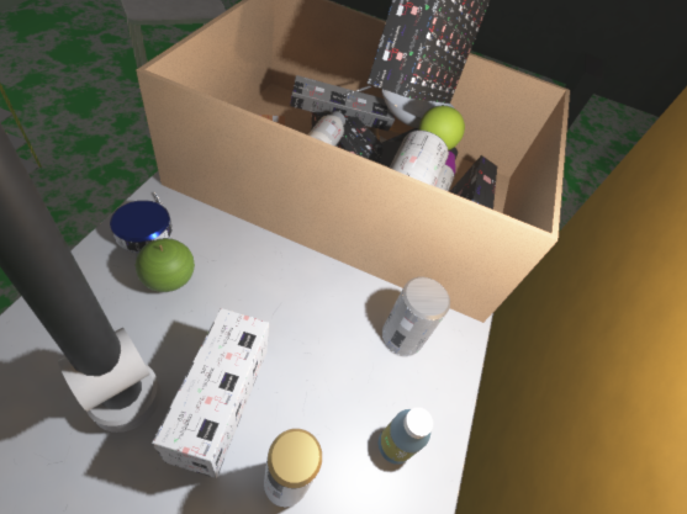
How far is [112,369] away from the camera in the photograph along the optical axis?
0.444m

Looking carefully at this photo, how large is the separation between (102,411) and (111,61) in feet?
8.166

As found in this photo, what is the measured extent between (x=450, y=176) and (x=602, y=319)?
0.356 m

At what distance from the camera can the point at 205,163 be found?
0.677 meters

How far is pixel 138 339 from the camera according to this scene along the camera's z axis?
597 millimetres

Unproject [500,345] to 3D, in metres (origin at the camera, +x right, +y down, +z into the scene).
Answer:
(0.429, 0.242, 1.179)

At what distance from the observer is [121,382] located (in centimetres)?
45.3

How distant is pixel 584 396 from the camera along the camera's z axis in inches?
27.14

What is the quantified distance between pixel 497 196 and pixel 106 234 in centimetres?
73.1

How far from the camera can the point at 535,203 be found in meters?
0.660

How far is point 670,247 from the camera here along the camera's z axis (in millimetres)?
623

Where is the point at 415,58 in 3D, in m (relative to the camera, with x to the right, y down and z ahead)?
(0.092, -0.255, 0.546)

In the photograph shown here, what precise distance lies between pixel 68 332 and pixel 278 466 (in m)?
0.223

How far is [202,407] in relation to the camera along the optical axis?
0.472 meters

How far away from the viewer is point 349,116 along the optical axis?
2.676ft

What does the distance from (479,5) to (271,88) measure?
19.13 inches

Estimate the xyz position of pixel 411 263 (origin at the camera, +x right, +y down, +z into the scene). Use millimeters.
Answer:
(105, 9, 665)

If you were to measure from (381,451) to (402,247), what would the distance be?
281mm
